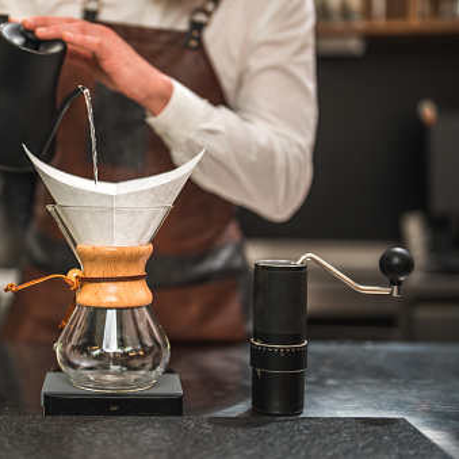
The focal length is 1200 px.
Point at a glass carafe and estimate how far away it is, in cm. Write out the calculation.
Pixel: (111, 299)
Edge pixels: (108, 207), (115, 390)
Span in pixels = sqrt((115 - 108)^2 + (390 - 207)^2) = 183 px
Real span: about 20.7 cm
Depth = focal length * real span / span in pixels = 1200 * 20.7 / 183 = 135.7 cm
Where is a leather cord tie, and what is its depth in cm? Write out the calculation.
Pixel: (73, 285)
Edge pixels: (4, 290), (146, 275)
Span in pixels = sqrt((146 - 4)^2 + (290 - 275)^2) = 143 px
Real span: about 16.3 cm
Depth = focal length * real span / span in pixels = 1200 * 16.3 / 143 = 136.8 cm
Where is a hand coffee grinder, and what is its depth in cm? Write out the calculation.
Pixel: (291, 325)
Edge pixels: (252, 404), (391, 248)
Span in pixels = sqrt((391 - 252)^2 + (404 - 248)^2) = 209 px
Real span: about 24.2 cm
Depth = focal length * real span / span in pixels = 1200 * 24.2 / 209 = 138.9 cm
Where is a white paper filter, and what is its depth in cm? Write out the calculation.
Pixel: (114, 203)
Edge pixels: (57, 203), (173, 201)
Span in pixels = sqrt((173 - 57)^2 + (203 - 201)^2) = 116 px
Real span: about 13.1 cm
Depth = focal length * real span / span in pixels = 1200 * 13.1 / 116 = 135.5 cm
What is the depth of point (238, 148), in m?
1.813
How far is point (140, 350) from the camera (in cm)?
135.9
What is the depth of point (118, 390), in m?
1.382
